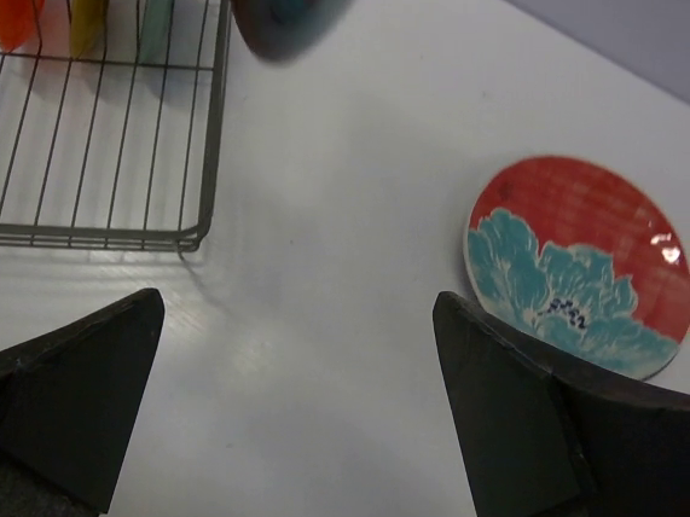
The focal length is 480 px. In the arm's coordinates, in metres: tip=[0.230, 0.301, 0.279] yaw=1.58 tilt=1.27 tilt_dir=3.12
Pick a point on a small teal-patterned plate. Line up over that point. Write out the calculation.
Small teal-patterned plate: pixel (575, 260)
Spot straight below the gripper: (283, 388)
Gap right in the picture ≈ 0.269 m
Gap up in the picture ≈ 0.116 m
Picture right, in the arm's axes = (cos(yaw), sin(yaw)) = (cos(1.58), sin(1.58)) = (-0.009, 1.000)
Picture up, in the arm's axes = (-sin(yaw), cos(yaw)) = (-1.000, -0.009)
Move = gap right × picture right + gap up × picture up = 0.269 × (-0.009, 1.000) + 0.116 × (-1.000, -0.009) = (-0.118, 0.268) m
Target = tip + move = (0.230, 0.301) + (-0.118, 0.268) = (0.112, 0.569) m
Length of the move = √((-0.118)² + 0.268²) = 0.293 m
Lined up already (within 0.02 m)? 0.293 ≥ 0.02, so no
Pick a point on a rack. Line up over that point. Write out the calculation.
Rack: pixel (57, 149)
Spot straight below the gripper: (283, 388)
Gap right in the picture ≈ -0.221 m
Gap up in the picture ≈ 0.214 m
Picture right, in the arm's axes = (cos(yaw), sin(yaw)) = (cos(1.58), sin(1.58)) = (-0.009, 1.000)
Picture up, in the arm's axes = (-sin(yaw), cos(yaw)) = (-1.000, -0.009)
Move = gap right × picture right + gap up × picture up = -0.221 × (-0.009, 1.000) + 0.214 × (-1.000, -0.009) = (-0.212, -0.223) m
Target = tip + move = (0.230, 0.301) + (-0.212, -0.223) = (0.018, 0.078) m
Length of the move = √((-0.212)² + (-0.223)²) = 0.308 m
Lined up already (within 0.02 m)? 0.308 ≥ 0.02, so no
